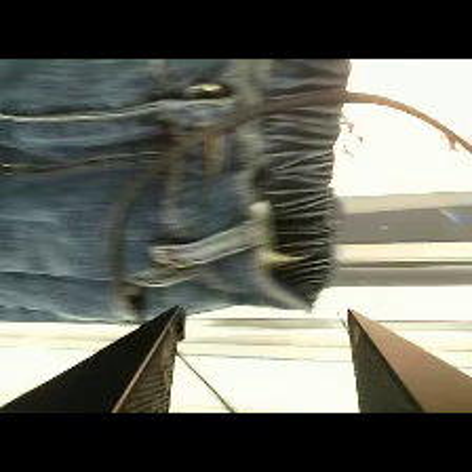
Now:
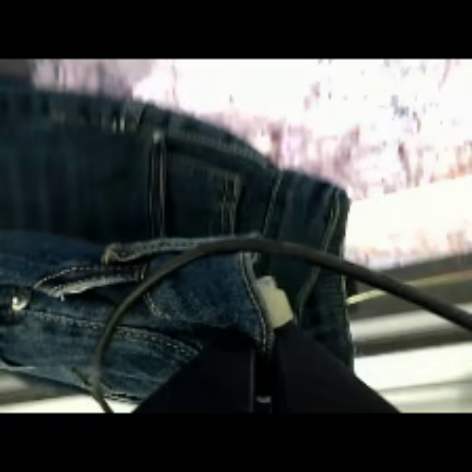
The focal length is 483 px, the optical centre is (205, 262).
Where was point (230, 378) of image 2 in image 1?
on the gripper
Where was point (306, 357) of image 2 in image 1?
on the gripper
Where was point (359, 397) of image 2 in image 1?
on the gripper
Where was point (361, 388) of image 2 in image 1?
on the gripper
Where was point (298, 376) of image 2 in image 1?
on the gripper
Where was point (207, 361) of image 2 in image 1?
on the gripper
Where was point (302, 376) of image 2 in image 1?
on the gripper
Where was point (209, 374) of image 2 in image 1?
on the gripper
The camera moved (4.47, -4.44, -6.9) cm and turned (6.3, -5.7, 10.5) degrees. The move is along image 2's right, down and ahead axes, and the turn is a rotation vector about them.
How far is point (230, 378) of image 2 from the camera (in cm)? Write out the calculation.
In image 1: it moves with the camera, so can't triangulate
Depth ≈ 11.2 cm
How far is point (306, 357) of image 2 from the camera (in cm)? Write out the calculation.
In image 1: it moves with the camera, so can't triangulate
Depth ≈ 12.3 cm
